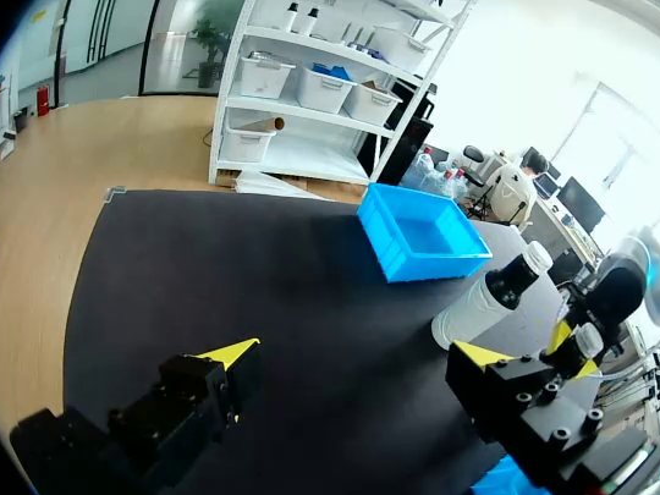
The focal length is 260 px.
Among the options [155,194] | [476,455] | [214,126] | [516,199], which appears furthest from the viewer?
[516,199]

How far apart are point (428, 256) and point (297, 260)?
7.58 inches

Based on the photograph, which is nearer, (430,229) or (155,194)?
(155,194)

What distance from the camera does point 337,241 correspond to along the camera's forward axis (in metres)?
0.42

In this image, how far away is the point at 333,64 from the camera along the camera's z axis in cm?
143.1

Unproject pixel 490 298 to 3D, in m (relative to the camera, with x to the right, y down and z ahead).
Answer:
(0.195, 0.063, 0.265)

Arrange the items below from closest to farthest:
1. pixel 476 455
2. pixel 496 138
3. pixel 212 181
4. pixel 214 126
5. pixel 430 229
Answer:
pixel 476 455
pixel 430 229
pixel 214 126
pixel 212 181
pixel 496 138

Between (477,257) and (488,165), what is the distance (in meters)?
2.46

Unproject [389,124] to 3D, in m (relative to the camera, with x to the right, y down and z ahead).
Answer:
(0.388, -0.842, 1.575)

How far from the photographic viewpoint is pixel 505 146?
2183mm

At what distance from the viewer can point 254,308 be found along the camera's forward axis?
0.956 feet

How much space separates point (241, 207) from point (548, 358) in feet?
1.57

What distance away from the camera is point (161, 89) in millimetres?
2028

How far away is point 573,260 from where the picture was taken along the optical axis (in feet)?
5.28

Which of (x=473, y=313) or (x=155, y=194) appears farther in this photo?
(x=155, y=194)

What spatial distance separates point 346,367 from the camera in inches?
10.92

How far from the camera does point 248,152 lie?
142.2 cm

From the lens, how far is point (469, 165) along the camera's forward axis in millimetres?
2347

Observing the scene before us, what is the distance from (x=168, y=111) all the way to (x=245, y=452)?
2820mm

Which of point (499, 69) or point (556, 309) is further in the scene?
point (499, 69)

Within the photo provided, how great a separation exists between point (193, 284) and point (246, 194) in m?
0.19

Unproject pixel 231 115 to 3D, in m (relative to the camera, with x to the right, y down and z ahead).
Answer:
(-0.640, -0.830, 1.397)

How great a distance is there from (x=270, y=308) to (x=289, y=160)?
1474 millimetres
